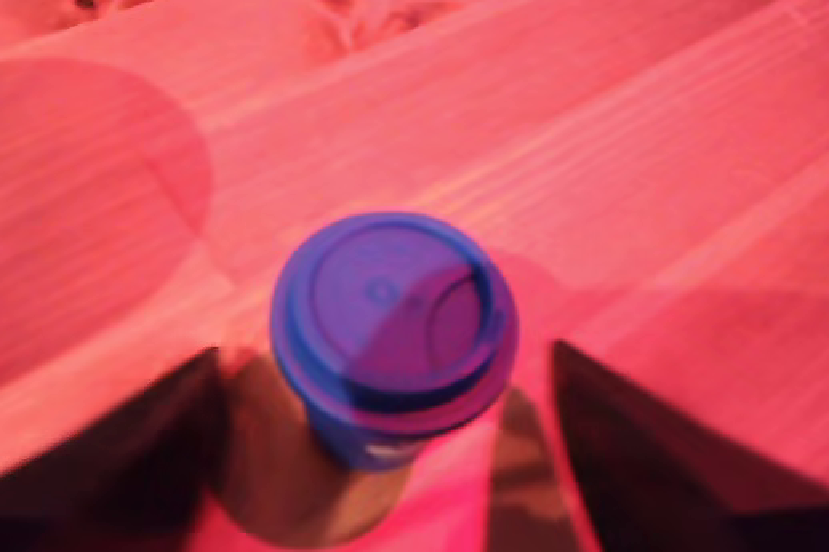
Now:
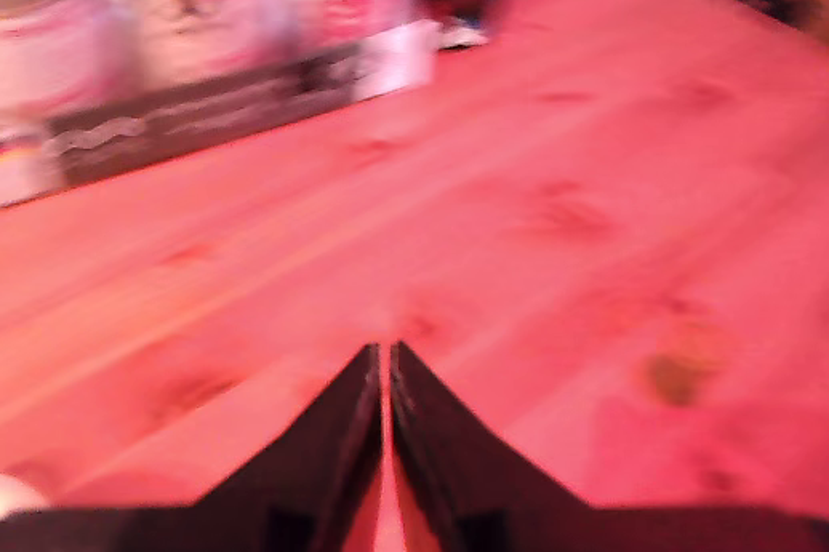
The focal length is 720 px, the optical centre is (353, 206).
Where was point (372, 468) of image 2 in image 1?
on the gripper
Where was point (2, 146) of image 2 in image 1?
out of view
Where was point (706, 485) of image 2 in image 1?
out of view
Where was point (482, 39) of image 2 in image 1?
out of view
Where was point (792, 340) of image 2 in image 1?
out of view
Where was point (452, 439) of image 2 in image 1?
on the gripper
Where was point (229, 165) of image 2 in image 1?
out of view
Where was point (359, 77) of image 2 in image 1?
out of view
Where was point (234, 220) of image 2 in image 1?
out of view
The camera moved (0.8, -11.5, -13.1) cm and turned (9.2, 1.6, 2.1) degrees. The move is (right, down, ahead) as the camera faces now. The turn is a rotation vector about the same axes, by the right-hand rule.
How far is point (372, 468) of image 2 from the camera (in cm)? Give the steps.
Same point in image 1: it moves with the camera, so can't triangulate
Depth: about 10.3 cm
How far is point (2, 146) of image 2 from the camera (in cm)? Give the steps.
Same point in image 1: out of view, so can't triangulate
Depth: about 39.5 cm
